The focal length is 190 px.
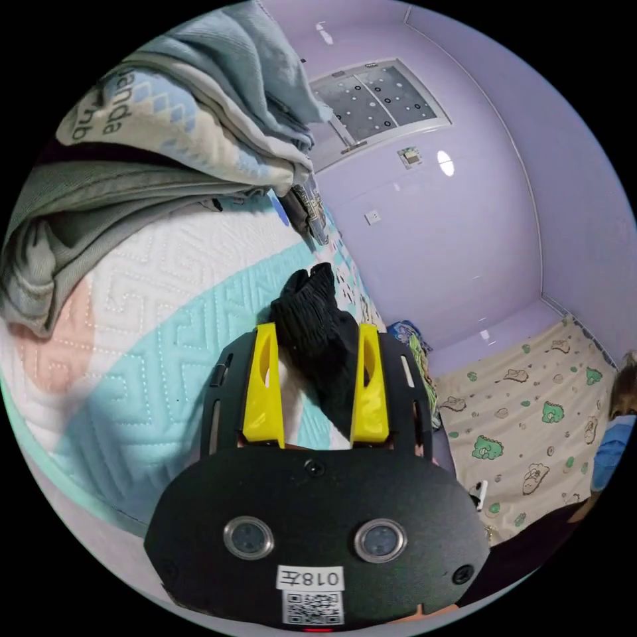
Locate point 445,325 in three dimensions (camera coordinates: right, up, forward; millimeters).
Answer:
(1628, -8, 2118)

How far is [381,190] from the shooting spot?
147.0cm

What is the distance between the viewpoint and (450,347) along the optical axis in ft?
7.25

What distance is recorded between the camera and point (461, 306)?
1950 millimetres

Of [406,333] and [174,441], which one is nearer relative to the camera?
[174,441]

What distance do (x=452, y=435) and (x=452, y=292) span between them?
157.4cm

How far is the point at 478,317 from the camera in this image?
198.1cm

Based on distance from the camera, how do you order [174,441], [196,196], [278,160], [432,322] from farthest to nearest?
1. [432,322]
2. [278,160]
3. [196,196]
4. [174,441]

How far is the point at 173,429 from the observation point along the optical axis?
0.267 ft

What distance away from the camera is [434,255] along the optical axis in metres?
1.71

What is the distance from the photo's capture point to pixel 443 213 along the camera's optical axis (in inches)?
57.75

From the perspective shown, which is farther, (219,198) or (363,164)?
(363,164)

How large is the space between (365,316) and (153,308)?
3.272 ft

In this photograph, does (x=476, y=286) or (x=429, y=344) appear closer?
(x=476, y=286)

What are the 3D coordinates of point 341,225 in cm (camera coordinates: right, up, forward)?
(20.6, 98.6, 169.7)

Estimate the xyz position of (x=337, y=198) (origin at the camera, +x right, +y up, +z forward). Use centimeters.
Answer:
(16.3, 122.6, 156.6)

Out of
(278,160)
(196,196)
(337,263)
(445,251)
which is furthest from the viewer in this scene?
(445,251)

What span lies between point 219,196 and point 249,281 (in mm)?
133

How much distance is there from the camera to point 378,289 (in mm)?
1997

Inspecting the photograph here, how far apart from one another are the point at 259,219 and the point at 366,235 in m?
1.70

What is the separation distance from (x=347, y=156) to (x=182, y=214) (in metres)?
1.97

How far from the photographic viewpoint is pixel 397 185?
4.653ft

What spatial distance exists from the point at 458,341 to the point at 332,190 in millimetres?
2471
